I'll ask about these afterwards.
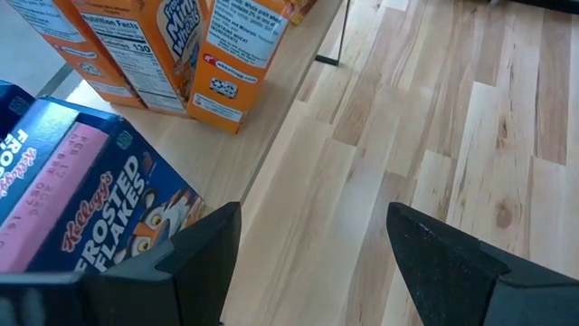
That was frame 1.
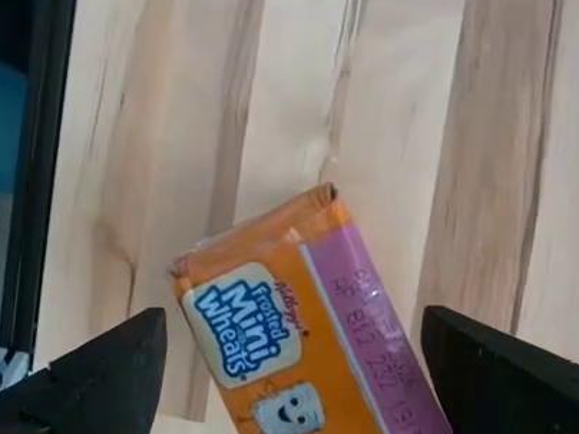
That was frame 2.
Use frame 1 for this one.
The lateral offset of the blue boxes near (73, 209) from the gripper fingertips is 3.5 inches left.
